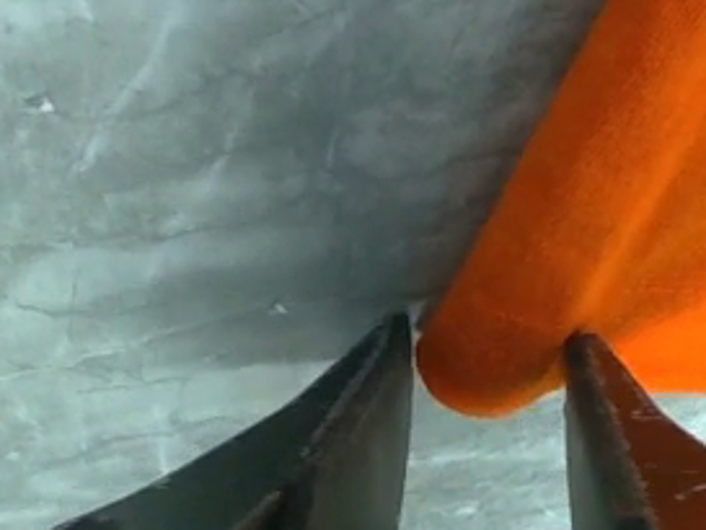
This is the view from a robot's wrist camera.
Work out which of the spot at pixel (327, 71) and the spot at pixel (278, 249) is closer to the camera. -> the spot at pixel (327, 71)
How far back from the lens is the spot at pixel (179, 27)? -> 10.8 cm
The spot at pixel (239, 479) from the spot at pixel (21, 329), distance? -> 5.7 cm
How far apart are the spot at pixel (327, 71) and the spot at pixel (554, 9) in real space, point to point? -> 2.7 cm
